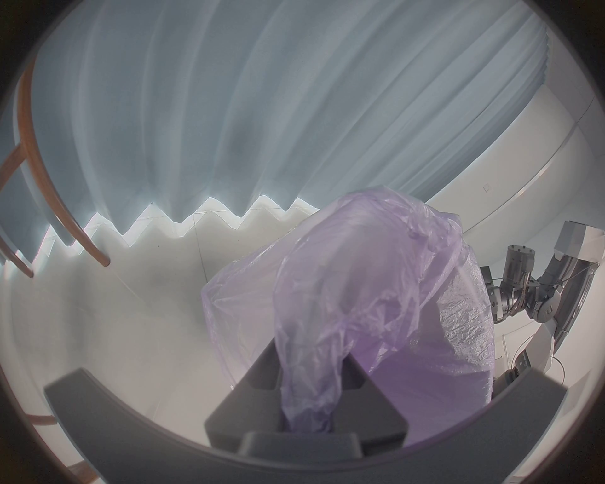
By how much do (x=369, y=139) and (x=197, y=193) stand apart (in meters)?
0.640

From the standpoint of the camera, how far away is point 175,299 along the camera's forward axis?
0.370 metres

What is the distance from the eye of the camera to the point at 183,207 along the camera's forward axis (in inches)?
15.61

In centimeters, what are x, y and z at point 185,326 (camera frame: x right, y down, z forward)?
(-31.3, 22.5, 34.9)

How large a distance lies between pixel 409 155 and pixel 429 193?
1083mm

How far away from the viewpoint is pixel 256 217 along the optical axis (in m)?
0.657

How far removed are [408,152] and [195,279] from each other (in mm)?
1025

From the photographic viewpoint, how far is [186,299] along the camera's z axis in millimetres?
386

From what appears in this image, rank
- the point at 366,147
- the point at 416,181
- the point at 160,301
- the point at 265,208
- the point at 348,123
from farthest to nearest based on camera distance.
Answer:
1. the point at 416,181
2. the point at 265,208
3. the point at 366,147
4. the point at 348,123
5. the point at 160,301

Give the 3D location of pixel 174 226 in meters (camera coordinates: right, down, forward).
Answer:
(-0.442, -0.057, 0.472)

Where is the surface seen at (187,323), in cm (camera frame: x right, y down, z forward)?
(-30.9, 21.7, 35.6)

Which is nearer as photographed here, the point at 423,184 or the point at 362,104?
the point at 362,104

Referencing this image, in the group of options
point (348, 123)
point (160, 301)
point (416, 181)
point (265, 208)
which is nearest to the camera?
point (160, 301)

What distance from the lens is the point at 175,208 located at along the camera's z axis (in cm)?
38.7

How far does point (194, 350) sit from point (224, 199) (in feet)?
1.580

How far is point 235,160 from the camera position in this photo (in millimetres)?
435

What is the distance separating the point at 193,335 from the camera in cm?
34.7

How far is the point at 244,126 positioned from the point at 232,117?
0.061 m

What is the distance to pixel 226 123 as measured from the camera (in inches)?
11.99

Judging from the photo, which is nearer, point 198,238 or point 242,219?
point 198,238

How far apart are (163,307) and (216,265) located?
0.204 metres

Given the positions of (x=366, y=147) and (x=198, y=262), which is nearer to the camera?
(x=198, y=262)

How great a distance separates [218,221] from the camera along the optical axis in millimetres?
566
